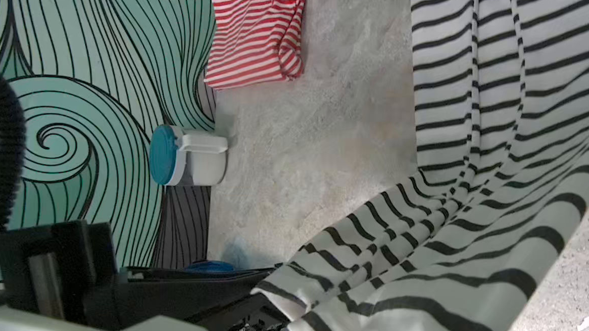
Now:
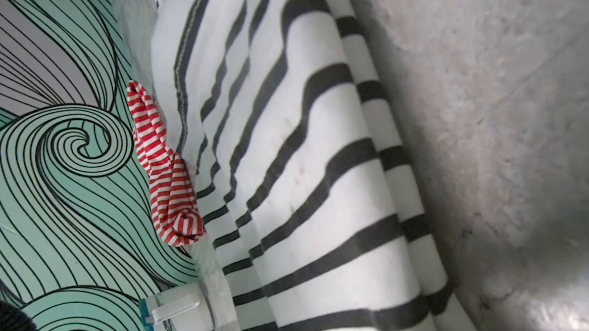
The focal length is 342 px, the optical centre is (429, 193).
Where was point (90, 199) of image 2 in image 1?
[134, 9]
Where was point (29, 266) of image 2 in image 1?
[51, 39]
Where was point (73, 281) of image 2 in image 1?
[89, 78]
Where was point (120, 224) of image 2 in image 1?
[153, 48]
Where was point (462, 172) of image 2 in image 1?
out of view
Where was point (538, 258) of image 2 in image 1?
out of view
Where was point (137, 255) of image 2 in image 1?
[157, 86]
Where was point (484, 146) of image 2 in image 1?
out of view
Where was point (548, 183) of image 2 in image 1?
out of view
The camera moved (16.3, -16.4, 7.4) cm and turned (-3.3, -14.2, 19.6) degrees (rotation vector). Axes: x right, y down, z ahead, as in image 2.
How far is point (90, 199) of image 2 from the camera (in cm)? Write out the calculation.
In image 1: (134, 9)
Lens distortion: small, but non-square pixels can throw off triangulation
Estimated depth ≈ 55.5 cm
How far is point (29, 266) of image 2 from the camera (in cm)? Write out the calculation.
In image 1: (51, 39)
Lens distortion: small, but non-square pixels can throw off triangulation
Estimated depth ≈ 50.6 cm
